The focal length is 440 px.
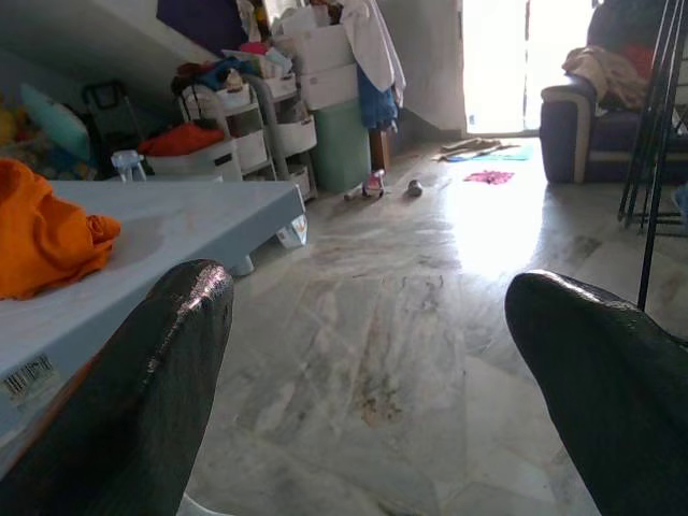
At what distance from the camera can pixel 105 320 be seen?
38.9 cm

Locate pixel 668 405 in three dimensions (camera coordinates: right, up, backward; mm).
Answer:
(45, -21, -61)

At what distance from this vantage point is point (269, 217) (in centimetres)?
58.0

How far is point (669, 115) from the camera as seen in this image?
113.7 centimetres

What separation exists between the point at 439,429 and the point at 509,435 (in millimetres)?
159

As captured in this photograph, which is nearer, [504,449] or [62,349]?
[62,349]

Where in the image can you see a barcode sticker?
(29, 376)

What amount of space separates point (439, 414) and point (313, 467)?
1.088 ft

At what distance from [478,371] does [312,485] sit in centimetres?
53.4

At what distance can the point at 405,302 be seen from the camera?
1546mm

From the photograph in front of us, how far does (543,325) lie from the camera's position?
90mm

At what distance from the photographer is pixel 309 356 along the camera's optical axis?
1.36m

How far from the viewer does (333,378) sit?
126.0cm

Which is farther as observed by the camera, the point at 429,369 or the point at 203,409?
the point at 429,369

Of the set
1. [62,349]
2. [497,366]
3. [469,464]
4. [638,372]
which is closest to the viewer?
[638,372]

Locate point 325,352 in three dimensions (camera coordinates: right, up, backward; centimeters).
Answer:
(-7.4, -29.6, -137.1)

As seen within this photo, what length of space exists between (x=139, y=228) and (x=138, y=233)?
0.02 metres

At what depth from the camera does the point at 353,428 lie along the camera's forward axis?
1.10m
